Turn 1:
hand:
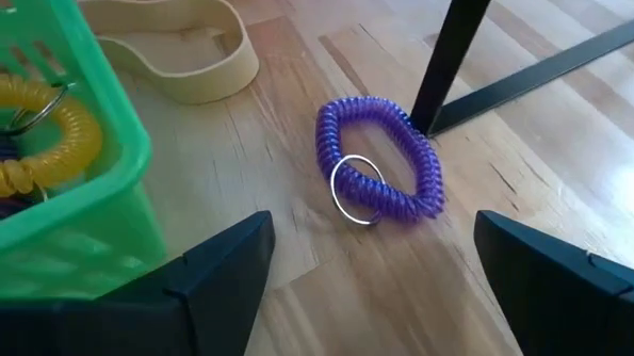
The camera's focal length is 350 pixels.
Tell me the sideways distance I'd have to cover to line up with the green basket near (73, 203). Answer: Probably 5.4 cm to the left.
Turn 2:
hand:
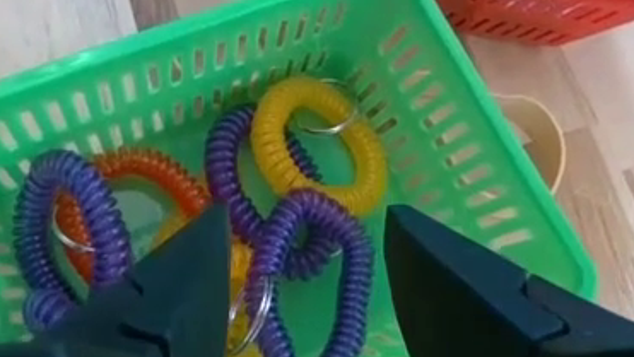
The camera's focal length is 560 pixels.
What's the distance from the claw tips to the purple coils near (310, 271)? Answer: Around 6.5 cm to the purple coils near (310, 271).
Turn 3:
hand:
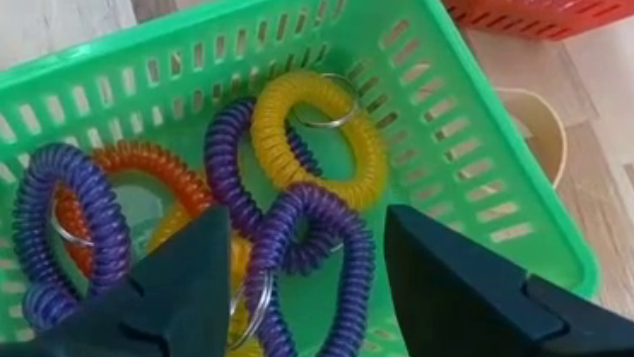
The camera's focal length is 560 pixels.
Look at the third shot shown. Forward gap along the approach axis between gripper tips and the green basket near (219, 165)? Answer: 6.3 cm more.
